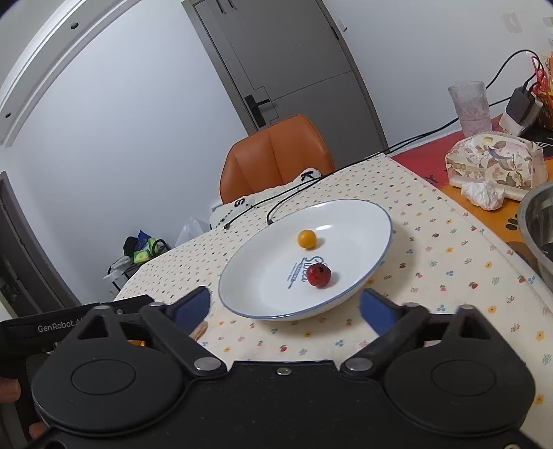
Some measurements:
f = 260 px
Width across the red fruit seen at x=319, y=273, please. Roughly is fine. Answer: 25 millimeters
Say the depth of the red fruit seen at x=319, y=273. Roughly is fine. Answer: The depth is 253 millimeters.
